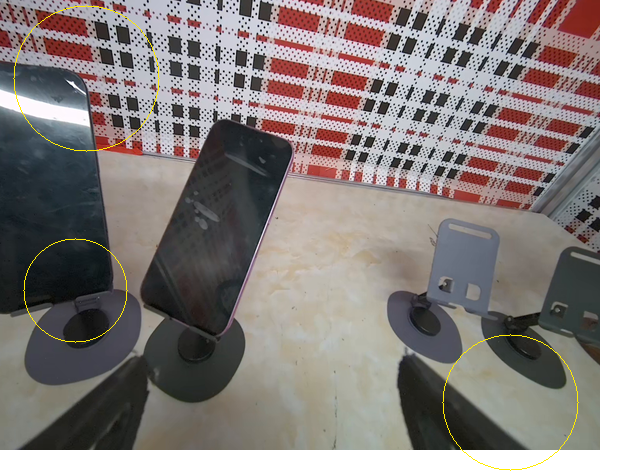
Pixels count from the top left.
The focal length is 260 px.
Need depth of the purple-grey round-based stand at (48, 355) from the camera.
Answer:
211 millimetres
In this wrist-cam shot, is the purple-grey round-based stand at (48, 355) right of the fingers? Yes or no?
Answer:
no
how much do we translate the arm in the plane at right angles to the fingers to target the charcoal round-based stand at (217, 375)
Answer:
left by 45 millimetres and down by 121 millimetres
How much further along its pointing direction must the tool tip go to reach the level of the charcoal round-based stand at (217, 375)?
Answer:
84 millimetres
